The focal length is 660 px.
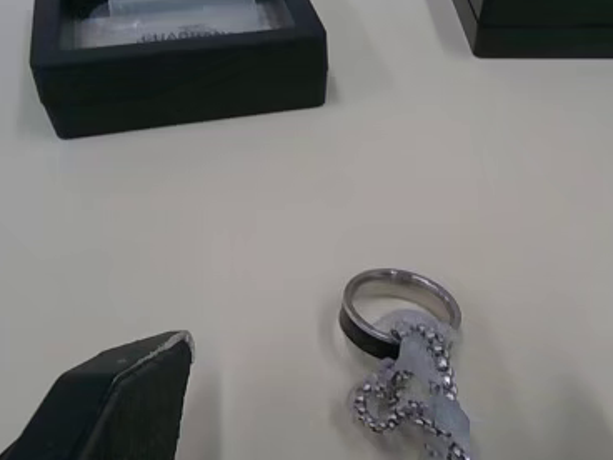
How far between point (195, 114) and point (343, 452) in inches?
3.98

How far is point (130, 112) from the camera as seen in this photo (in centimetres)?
17.1

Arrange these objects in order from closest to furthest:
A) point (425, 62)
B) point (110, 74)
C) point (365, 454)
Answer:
point (365, 454), point (110, 74), point (425, 62)

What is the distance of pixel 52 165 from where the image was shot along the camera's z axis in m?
0.17

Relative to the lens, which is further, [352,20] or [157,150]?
[352,20]

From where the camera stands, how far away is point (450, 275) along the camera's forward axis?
0.440 feet

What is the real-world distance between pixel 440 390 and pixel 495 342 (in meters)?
0.02

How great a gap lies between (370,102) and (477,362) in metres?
0.09

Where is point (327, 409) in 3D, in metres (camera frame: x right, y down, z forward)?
(0.004, 0.031, 0.113)

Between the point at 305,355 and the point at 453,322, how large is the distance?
2.8 centimetres

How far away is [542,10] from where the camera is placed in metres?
0.19

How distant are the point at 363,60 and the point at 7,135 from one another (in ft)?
0.33

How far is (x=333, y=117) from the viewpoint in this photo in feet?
0.59

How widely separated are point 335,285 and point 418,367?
0.103 ft

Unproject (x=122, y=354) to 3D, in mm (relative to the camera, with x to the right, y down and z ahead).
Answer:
(-25, 17, 90)

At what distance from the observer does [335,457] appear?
0.11m

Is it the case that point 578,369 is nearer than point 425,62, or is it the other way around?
point 578,369

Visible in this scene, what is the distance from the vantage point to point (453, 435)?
0.10 metres

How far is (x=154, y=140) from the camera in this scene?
6.78 inches

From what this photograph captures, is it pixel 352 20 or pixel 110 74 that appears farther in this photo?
pixel 352 20

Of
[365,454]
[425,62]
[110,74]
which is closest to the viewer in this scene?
[365,454]

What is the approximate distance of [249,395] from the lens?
11.6 centimetres

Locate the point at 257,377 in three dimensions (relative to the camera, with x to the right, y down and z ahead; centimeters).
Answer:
(-0.9, 2.7, 11.8)
